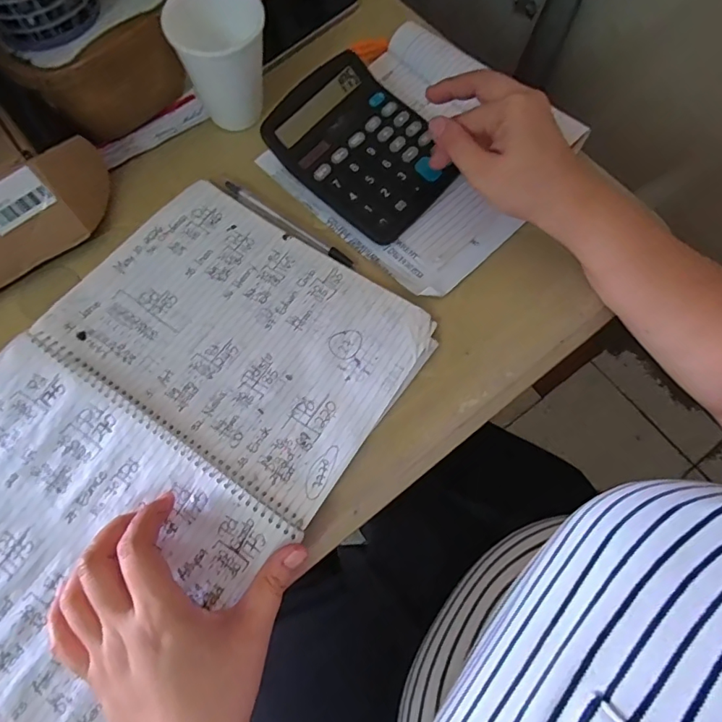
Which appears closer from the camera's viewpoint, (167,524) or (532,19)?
(167,524)

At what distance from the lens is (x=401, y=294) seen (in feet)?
1.260

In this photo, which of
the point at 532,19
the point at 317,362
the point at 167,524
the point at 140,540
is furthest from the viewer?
the point at 532,19

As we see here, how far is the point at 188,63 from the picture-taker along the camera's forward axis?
1.264 feet

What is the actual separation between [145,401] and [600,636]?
0.309m

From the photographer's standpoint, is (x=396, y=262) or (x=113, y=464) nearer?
(x=113, y=464)

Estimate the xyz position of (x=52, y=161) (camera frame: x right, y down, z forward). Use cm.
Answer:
(-23.9, -15.5, 37.6)

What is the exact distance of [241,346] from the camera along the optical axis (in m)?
0.371

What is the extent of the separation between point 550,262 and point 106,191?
0.384m

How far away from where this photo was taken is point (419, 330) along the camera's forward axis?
37.0cm

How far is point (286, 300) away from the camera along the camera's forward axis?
0.387m

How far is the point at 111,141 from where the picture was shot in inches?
17.51

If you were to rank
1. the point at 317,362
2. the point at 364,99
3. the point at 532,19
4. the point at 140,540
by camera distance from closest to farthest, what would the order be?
the point at 140,540
the point at 317,362
the point at 364,99
the point at 532,19

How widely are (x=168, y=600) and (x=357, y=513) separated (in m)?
0.129

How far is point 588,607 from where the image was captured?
23.3 cm

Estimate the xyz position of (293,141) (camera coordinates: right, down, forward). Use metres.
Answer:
(-0.056, -0.181, 0.399)

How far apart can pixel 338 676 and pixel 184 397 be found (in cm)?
30.3

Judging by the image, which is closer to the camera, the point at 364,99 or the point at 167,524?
the point at 167,524

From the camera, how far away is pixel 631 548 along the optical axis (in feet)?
0.784

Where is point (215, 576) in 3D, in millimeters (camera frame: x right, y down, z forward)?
(-95, 141, 316)

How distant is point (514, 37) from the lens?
38.13 inches

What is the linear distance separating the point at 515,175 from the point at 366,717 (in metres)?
0.472

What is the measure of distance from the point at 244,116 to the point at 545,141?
26.5 cm
